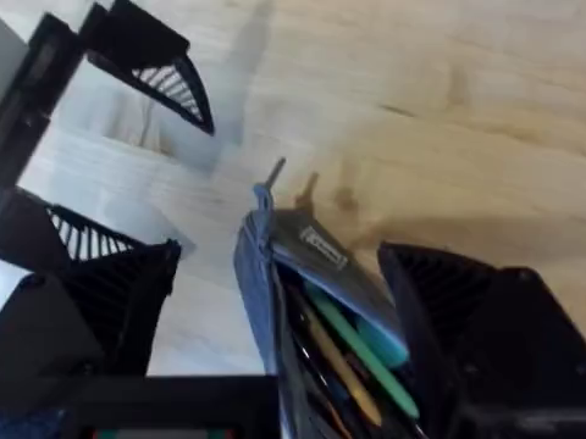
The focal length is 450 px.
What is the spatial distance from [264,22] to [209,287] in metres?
0.24

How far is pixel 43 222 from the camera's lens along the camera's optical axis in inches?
10.54

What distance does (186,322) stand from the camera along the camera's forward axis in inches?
15.38

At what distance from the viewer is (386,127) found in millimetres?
366

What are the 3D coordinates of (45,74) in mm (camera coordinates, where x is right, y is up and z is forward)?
(-140, 82, 246)

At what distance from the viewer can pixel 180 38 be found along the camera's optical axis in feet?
0.96

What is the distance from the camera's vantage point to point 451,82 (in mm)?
357

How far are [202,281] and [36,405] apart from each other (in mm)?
292

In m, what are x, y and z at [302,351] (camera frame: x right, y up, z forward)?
(0.006, -0.097, 0.329)

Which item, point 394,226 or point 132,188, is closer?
point 394,226

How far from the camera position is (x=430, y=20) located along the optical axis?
1.191 feet

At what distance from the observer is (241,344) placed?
379 mm

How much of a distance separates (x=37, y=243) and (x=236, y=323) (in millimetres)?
175

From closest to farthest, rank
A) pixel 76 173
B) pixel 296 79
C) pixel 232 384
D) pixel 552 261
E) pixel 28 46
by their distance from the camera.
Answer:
pixel 232 384
pixel 28 46
pixel 552 261
pixel 296 79
pixel 76 173

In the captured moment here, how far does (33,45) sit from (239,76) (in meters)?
0.18

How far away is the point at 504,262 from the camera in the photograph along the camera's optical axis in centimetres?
34.3

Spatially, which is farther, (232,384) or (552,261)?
(552,261)

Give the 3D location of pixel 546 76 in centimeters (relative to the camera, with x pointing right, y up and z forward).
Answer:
(19.1, 10.9, 34.4)

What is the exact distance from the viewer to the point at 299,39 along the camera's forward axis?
1.258ft

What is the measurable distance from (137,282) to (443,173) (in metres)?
0.27

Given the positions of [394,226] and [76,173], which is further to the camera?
[76,173]

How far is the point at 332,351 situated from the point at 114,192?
0.25 m

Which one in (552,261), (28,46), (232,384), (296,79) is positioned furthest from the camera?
(296,79)
